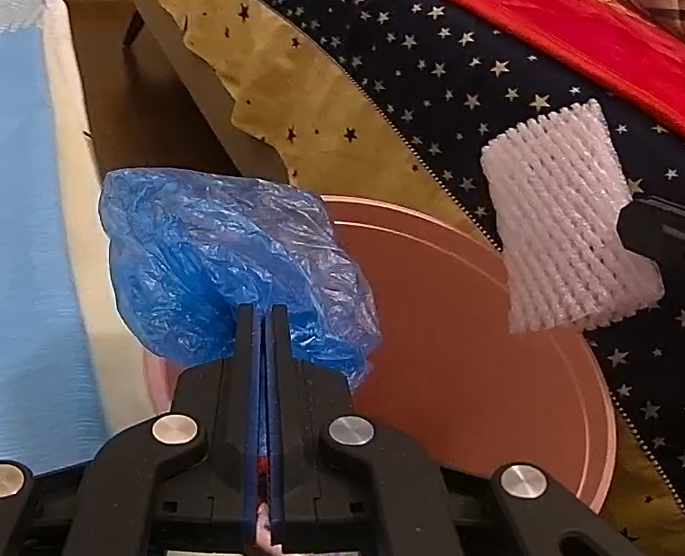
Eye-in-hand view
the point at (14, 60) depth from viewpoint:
0.341 metres
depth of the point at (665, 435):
0.265 metres
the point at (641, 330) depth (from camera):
0.284 metres
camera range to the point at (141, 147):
0.958 metres
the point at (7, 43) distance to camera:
0.357 metres
